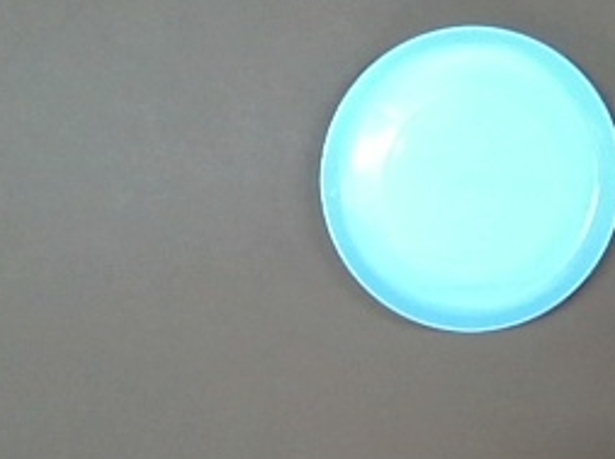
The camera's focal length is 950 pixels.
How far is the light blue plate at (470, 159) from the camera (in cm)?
58.1
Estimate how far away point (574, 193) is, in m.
0.586
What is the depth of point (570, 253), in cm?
59.1
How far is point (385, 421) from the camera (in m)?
0.622
